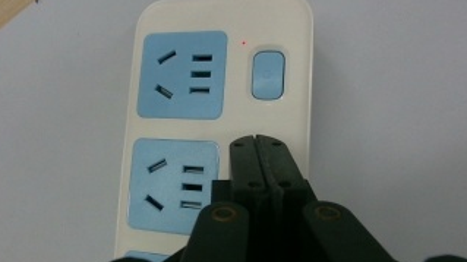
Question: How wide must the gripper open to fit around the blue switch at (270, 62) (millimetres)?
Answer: 11 mm.

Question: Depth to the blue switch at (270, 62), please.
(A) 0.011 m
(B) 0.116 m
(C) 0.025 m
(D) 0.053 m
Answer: (B) 0.116 m

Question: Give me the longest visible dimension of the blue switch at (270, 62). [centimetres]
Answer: 1.8 cm.

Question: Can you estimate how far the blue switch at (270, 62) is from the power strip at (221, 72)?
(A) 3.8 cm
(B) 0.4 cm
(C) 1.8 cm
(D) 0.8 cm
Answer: (C) 1.8 cm

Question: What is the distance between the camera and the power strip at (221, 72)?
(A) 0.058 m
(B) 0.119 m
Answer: (B) 0.119 m

